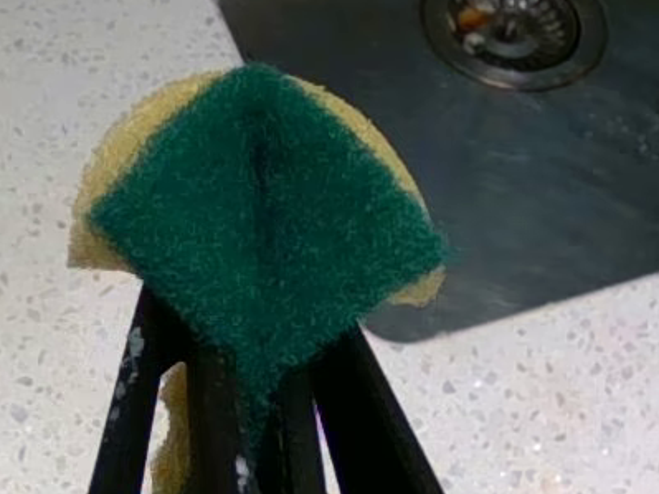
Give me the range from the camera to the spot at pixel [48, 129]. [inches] 15 in
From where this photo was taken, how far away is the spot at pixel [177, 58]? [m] 0.39 m
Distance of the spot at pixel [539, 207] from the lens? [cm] 66 cm
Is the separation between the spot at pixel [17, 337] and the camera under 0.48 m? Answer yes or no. yes
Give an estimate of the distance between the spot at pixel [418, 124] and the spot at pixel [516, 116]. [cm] 6 cm
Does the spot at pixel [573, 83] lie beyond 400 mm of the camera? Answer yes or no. yes
